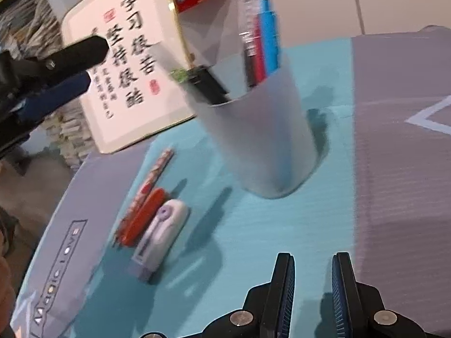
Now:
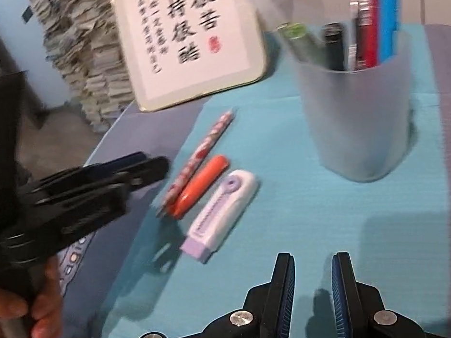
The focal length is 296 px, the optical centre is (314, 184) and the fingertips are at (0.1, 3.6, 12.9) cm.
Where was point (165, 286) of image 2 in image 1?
[118, 307]
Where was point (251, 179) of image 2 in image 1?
[181, 207]
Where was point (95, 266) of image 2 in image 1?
[67, 295]
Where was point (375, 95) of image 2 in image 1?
[264, 117]
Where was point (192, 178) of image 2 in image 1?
[138, 211]
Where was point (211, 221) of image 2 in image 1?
[150, 246]
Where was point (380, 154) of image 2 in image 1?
[284, 171]
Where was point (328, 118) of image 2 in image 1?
[227, 145]
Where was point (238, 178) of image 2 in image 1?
[169, 207]
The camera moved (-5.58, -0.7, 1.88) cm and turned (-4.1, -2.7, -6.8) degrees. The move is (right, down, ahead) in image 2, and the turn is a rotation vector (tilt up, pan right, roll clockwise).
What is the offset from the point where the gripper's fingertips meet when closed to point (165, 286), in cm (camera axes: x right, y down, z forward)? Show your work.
In image 1: (118, 307)
Lens distortion: too large to triangulate
Estimated depth ≈ 19.1 cm
Right of the camera ≈ -11.1 cm
Down from the camera ≈ 7.7 cm
From the fingertips = (right, down, depth) - fingertips = (-11.1, 7.7, 19.1) - (0.1, 3.6, 12.9) = (-11.2, 4.1, 6.2) cm
Between the fingers? no
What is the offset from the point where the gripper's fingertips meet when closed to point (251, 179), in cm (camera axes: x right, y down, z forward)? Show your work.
In image 1: (181, 207)
Lens distortion: too large to triangulate
Estimated depth ≈ 22.3 cm
Right of the camera = (x - centre x) * depth / focal length = (251 - 314) * 22.3 / 296 = -4.7 cm
Down from the camera = (y - centre y) * depth / focal length = (179 - 184) * 22.3 / 296 = -0.4 cm
From the fingertips = (right, down, depth) - fingertips = (-4.7, -0.4, 22.3) - (0.1, 3.6, 12.9) = (-4.8, -4.0, 9.4) cm
Between the fingers? no
